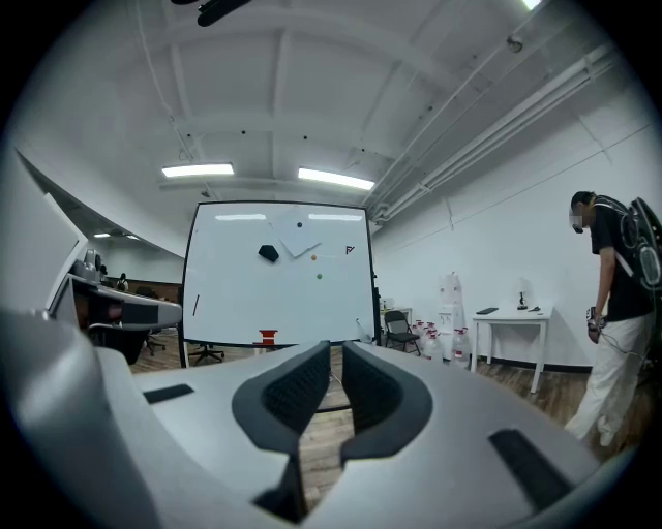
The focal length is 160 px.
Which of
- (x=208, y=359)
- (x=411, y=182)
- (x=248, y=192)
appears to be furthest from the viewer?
(x=248, y=192)

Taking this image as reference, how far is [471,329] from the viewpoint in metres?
1.73

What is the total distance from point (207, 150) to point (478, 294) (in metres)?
5.33

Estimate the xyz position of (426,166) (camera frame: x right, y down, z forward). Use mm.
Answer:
(1860, -1956, 2561)

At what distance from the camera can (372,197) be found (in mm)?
3591

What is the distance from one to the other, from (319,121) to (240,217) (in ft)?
7.67

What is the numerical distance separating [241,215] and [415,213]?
134.11 inches

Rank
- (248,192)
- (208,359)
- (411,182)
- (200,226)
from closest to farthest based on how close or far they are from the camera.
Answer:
(200,226)
(208,359)
(411,182)
(248,192)

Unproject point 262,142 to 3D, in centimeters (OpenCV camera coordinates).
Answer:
(-130.9, -223.4, 227.1)

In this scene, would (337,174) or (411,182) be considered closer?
(337,174)

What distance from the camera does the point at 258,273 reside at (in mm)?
852

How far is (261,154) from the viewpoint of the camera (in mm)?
2531

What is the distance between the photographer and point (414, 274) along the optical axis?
3.11 m

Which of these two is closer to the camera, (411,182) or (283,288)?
(283,288)

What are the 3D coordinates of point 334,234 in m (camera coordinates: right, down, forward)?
(0.005, -0.197, 1.007)

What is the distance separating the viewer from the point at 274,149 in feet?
7.95

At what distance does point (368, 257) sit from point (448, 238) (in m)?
2.28

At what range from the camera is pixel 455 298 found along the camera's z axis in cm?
203.2

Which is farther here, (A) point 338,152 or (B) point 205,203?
(A) point 338,152

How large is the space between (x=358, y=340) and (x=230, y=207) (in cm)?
119.4

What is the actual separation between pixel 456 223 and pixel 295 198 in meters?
3.58

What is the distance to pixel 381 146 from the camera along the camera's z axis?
2.49m

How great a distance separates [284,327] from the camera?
822 mm
